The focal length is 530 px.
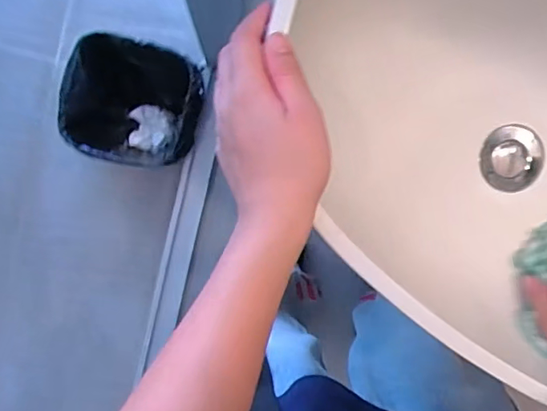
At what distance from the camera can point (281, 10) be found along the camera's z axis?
0.313 metres

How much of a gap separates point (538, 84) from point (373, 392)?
0.316 m

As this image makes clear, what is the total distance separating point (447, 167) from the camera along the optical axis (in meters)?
0.500

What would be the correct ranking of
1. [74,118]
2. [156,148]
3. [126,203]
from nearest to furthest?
1. [74,118]
2. [156,148]
3. [126,203]

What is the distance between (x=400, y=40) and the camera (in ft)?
1.547

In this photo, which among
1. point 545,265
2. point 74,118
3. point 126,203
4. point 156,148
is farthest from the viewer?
point 126,203

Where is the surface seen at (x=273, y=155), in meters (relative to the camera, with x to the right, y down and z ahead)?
(0.000, -0.028, 0.292)

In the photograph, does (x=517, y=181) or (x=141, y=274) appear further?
(x=141, y=274)

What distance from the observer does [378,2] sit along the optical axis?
45.7 cm

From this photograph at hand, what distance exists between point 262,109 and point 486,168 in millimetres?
280

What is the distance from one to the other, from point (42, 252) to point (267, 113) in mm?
1177

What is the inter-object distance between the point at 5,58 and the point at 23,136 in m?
0.182

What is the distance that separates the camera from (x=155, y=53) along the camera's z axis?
37.65 inches

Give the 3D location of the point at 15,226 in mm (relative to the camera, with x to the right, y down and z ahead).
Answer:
(-609, 50, 1252)

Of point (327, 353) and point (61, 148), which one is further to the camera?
point (61, 148)

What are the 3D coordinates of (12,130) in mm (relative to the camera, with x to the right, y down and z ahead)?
(-587, -169, 1192)

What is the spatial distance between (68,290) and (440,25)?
4.082 feet

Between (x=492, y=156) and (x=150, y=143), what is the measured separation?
0.785 meters

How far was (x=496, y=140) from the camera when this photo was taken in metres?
0.483

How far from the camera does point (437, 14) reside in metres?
0.464

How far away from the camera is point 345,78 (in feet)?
1.540

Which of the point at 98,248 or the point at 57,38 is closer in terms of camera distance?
the point at 57,38

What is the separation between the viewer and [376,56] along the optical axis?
47.3 cm
